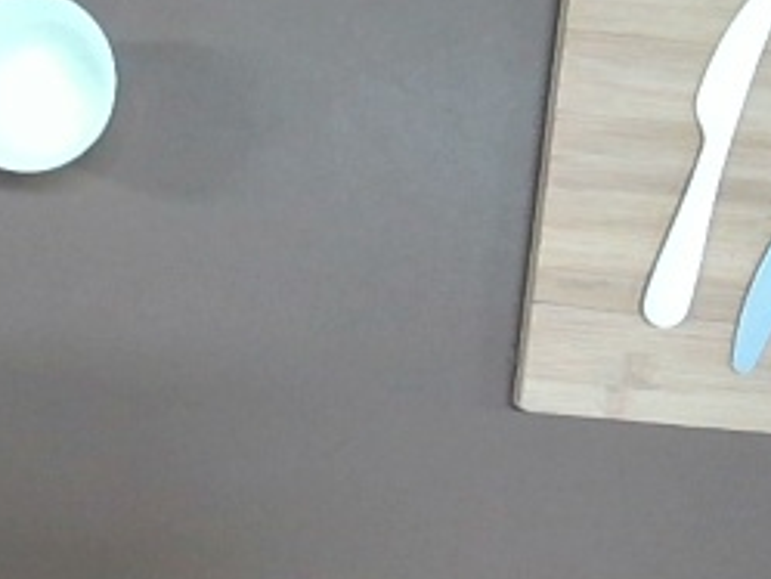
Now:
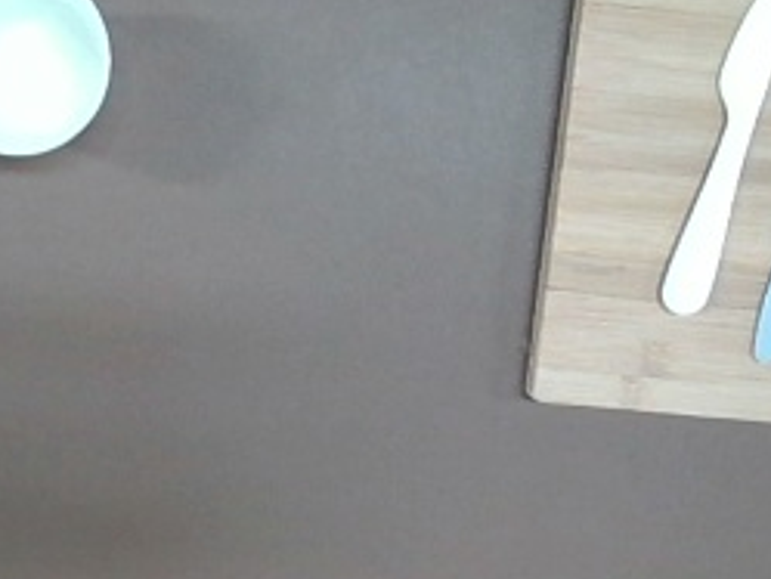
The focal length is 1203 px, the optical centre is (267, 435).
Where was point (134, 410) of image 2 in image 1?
[136, 419]
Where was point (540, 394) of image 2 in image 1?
[527, 404]
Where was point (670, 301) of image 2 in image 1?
[651, 315]
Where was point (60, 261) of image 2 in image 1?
[65, 276]
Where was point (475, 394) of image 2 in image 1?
[464, 404]
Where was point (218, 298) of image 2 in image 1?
[217, 312]
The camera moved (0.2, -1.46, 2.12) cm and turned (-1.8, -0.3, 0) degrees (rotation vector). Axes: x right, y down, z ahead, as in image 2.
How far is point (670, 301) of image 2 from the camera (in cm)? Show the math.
Match in image 1: (651, 315)
Lens distortion: small
With the camera's turn undone = (651, 315) rotated by (1.8, 0.3, 0) degrees = (659, 276)
Parallax in y = 276 - 301 = -25 px
Pixels from centre = 276 - 435 = -159 px
Depth = (focal length * move down - pixels from centre * move ahead) / parallax = (1203 * (-1.46) - (-159) * 2.12) / (-25) = (-1756.38 - (-337.08)) / (-25) = -1419.3 / (-25) = 56.8 cm
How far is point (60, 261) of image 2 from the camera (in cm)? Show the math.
Match in image 1: (65, 276)
Lens distortion: small
With the camera's turn undone = (65, 276) rotated by (1.8, 0.3, 0) degrees = (71, 238)
Parallax in y = 238 - 261 = -23 px
Pixels from centre = 238 - 435 = -197 px
Depth = (focal length * move down - pixels from centre * move ahead) / parallax = (1203 * (-1.46) - (-197) * 2.12) / (-23) = (-1756.38 - (-417.64)) / (-23) = -1338.74 / (-23) = 58.2 cm
